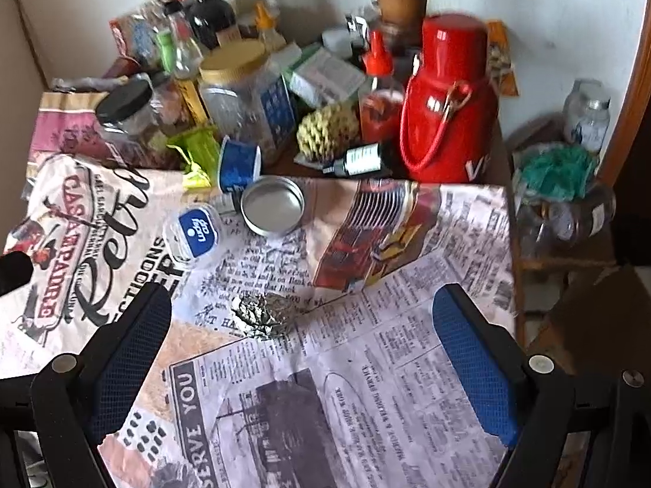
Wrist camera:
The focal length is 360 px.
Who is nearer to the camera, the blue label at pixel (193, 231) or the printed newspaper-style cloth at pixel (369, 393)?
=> the printed newspaper-style cloth
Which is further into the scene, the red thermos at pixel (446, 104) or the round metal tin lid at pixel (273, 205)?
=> the round metal tin lid
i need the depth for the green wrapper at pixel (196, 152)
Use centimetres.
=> roughly 46cm
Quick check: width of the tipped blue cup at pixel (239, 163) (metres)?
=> roughly 0.05m
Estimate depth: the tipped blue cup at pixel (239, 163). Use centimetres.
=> roughly 44cm
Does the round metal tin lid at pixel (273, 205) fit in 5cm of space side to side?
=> no
